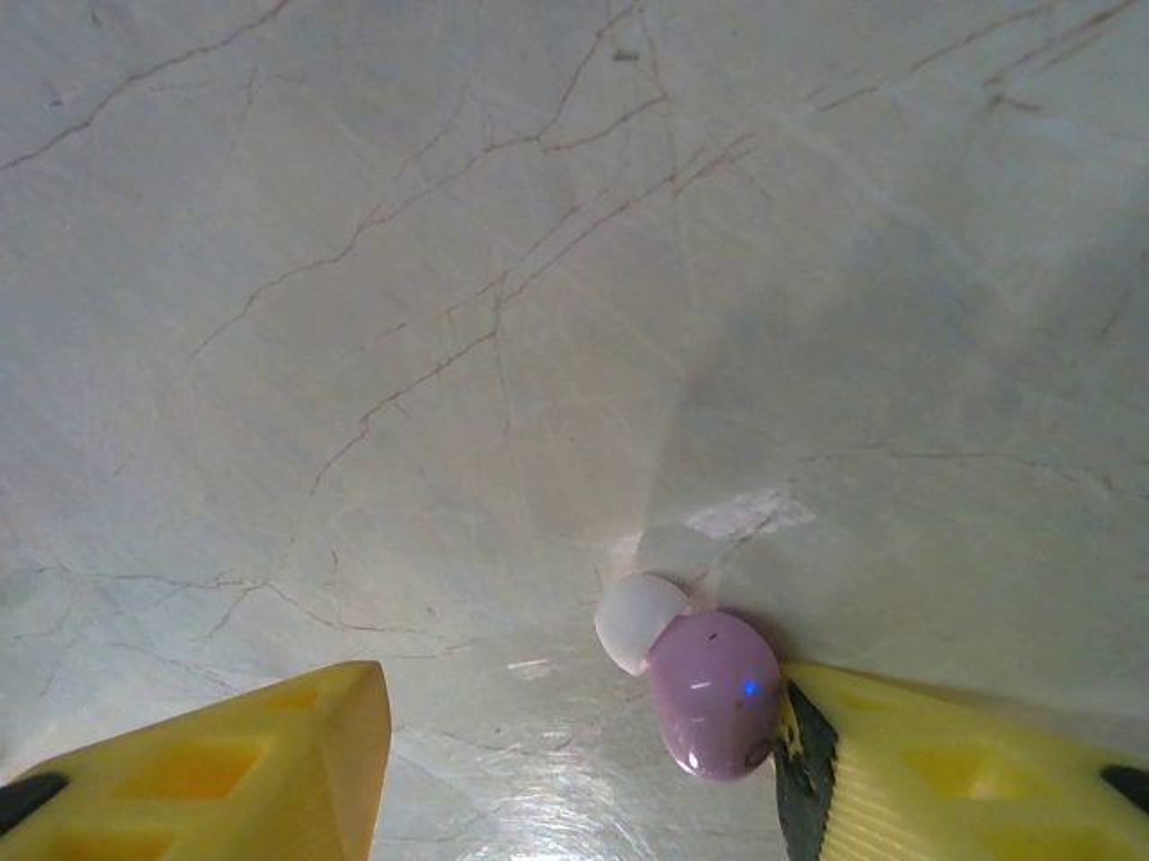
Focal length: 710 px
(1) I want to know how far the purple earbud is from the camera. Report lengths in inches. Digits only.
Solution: 3
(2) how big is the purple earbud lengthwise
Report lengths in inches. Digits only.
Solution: 1
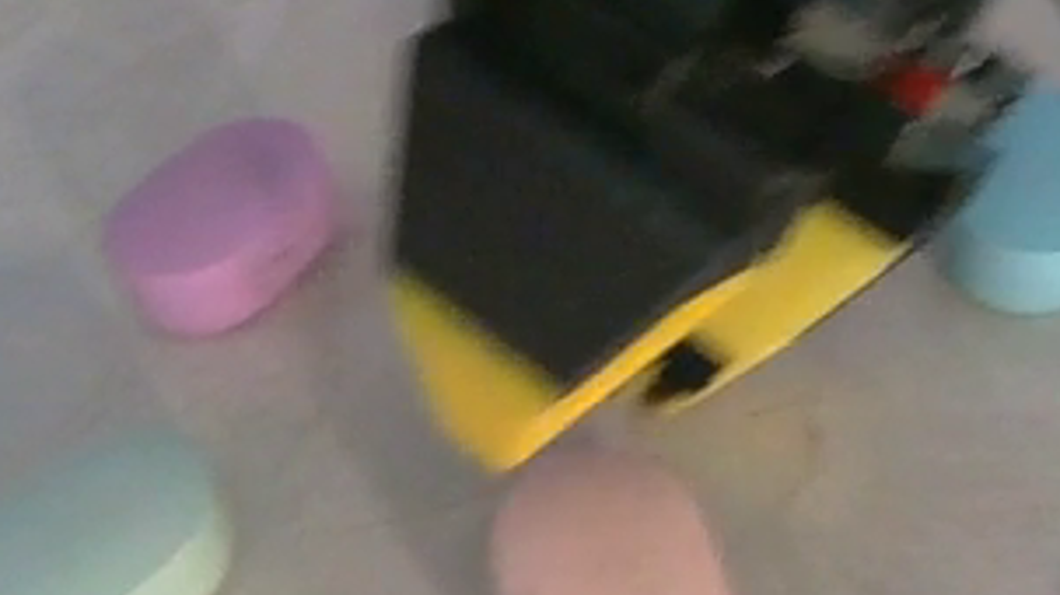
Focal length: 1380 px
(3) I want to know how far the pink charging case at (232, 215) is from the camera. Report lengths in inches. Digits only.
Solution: 13
